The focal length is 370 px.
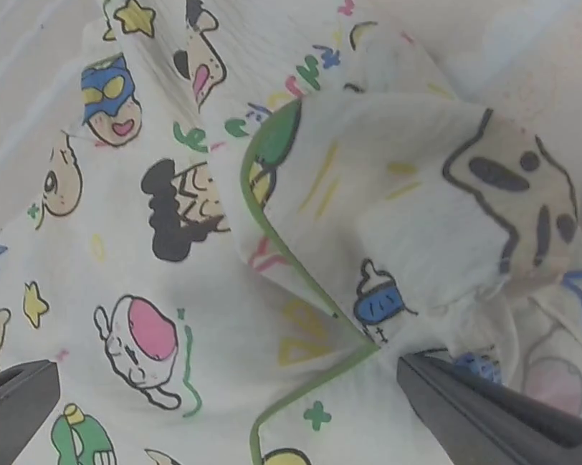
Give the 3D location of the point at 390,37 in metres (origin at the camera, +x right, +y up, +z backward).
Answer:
(0.037, 0.067, -0.120)

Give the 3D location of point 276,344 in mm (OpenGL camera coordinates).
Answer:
(-4, -37, -121)

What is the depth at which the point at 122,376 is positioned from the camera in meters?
0.14

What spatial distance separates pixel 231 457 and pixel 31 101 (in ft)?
0.75

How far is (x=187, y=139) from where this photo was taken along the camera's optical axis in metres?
0.14

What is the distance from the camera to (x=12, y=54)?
20.7cm

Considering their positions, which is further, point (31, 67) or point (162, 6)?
point (31, 67)

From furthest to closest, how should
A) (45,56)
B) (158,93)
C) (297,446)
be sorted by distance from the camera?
(45,56)
(158,93)
(297,446)

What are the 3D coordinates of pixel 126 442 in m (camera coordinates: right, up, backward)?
(-0.063, -0.088, -0.133)

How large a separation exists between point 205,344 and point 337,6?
13.4 centimetres

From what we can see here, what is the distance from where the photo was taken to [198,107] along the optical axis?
134mm

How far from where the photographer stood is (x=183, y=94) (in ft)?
0.45

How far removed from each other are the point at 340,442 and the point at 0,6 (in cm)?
40.4

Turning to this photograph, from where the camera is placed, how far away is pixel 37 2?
0.21m

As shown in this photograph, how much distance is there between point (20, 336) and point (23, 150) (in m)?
0.11

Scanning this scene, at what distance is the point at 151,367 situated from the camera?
0.13 m

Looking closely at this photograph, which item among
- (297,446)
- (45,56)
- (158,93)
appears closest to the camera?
(297,446)

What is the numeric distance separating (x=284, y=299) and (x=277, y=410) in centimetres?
3.6

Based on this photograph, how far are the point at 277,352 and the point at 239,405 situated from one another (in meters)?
0.02

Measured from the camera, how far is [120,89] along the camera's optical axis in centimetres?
14.6

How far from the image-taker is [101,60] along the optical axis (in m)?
0.16

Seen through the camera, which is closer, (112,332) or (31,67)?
(112,332)

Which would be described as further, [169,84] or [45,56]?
[45,56]
